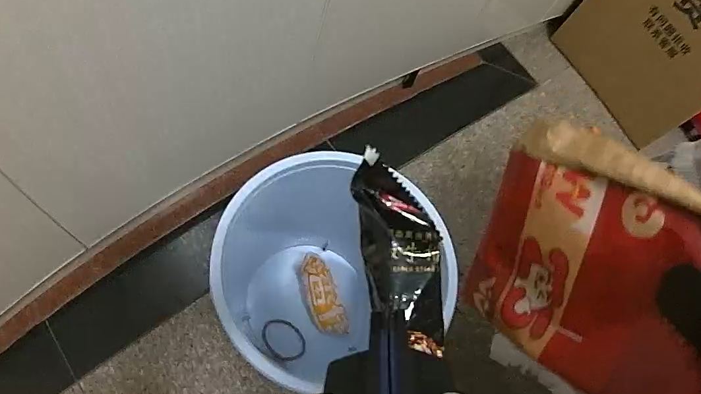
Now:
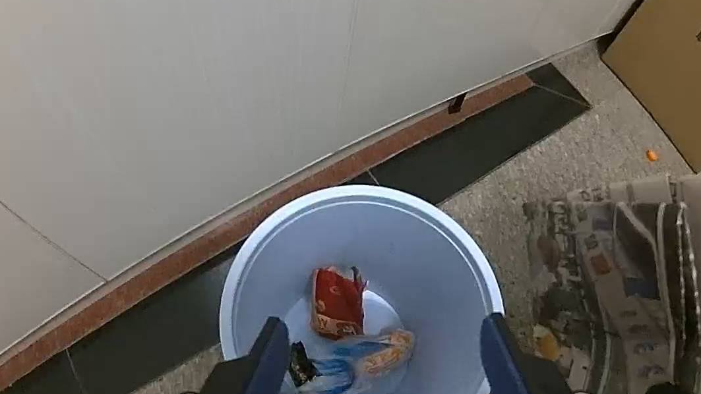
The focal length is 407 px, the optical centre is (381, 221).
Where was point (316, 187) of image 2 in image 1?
[281, 155]
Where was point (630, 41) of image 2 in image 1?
[577, 25]
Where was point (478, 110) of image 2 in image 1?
[429, 85]
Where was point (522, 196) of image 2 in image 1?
[470, 164]
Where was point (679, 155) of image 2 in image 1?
[621, 131]
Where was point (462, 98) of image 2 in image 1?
[416, 74]
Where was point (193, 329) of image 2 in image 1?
[169, 291]
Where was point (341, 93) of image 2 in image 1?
[309, 70]
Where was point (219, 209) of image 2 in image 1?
[193, 177]
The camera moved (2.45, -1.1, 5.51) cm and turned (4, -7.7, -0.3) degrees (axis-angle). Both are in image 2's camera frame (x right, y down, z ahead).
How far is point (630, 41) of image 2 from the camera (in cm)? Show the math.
In image 1: (577, 25)
Lens distortion: too large to triangulate
Depth by eye ≈ 87.6 cm
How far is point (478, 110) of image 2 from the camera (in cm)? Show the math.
In image 1: (429, 85)
Lens distortion: small
With the camera's turn undone = (429, 85) rotated by (-4, 7.7, 0.3) degrees = (485, 113)
Parallax in x = 485 − 478 = 7 px, too small to triangulate
Depth by eye ≈ 79.7 cm
